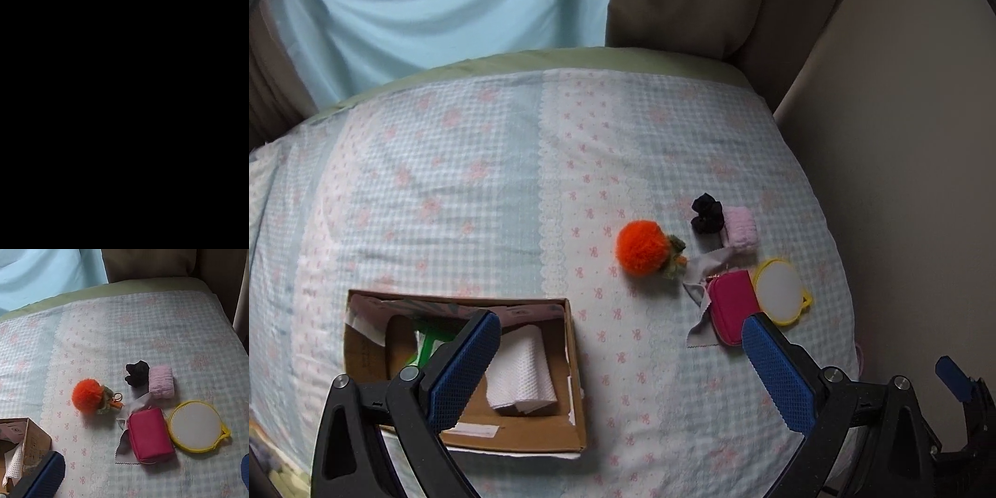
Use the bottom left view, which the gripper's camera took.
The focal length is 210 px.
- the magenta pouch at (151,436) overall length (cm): 10.4
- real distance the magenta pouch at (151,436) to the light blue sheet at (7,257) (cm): 109.8
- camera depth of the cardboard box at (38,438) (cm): 37.7
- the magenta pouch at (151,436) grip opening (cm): 7.4
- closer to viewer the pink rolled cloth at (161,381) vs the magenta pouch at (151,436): magenta pouch
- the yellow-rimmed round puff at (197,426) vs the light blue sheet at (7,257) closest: yellow-rimmed round puff
